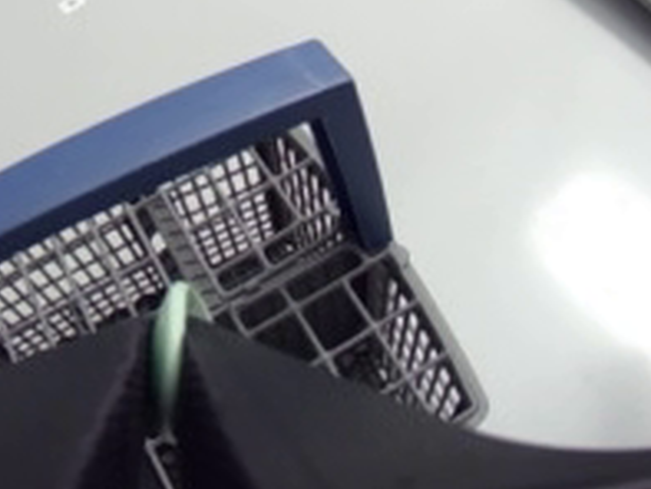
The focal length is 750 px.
From this vantage point, how far off is the surface at (477, 335) in inches? Roughly is fine. Digits only. 14
Looking at this photo, is the surface at (173, 4) farther from the camera than the surface at (642, 444)? (yes/no) Yes
In this picture, how far from the camera is the surface at (543, 358) in inches? Roughly is fine. Digits only. 14
The surface at (335, 87) or the surface at (530, 107), farther from camera? surface at (530, 107)
Distance from the surface at (477, 335) to the surface at (173, 4) in inches? Roughly is fine. Digits only. 11
How far away from the viewer does the surface at (540, 87) sit in inches? Roughly is fine. Digits only. 16
Q: distance between the surface at (543, 358) and the surface at (335, 87) in inches? Roughly is fine. Digits only. 9
